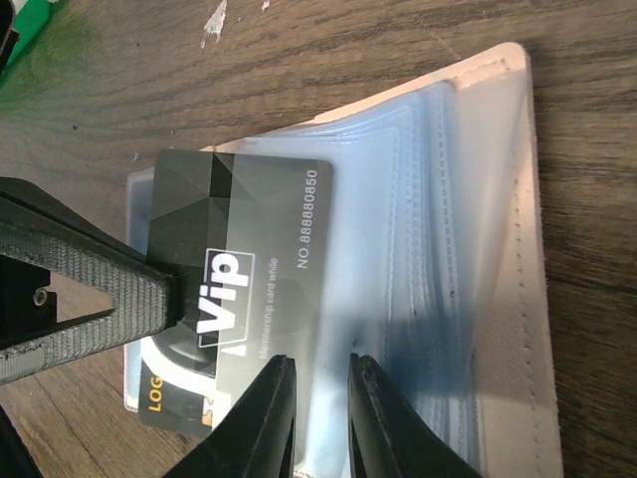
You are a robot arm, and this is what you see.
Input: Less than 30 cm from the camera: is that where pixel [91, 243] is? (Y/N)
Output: Y.
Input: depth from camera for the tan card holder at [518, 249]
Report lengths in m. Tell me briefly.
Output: The tan card holder at [518, 249] appears at a camera distance of 0.078 m.
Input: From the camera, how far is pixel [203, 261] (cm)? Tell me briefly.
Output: Pixel [203, 261] has a depth from the camera of 11.4 cm.
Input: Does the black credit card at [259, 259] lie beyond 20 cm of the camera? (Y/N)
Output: N.
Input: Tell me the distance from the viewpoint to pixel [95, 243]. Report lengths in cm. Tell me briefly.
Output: From the lens, pixel [95, 243] is about 11.2 cm away.
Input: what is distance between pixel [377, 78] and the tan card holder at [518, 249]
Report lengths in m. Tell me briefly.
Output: The 3D distance between pixel [377, 78] and the tan card holder at [518, 249] comes to 0.063 m.
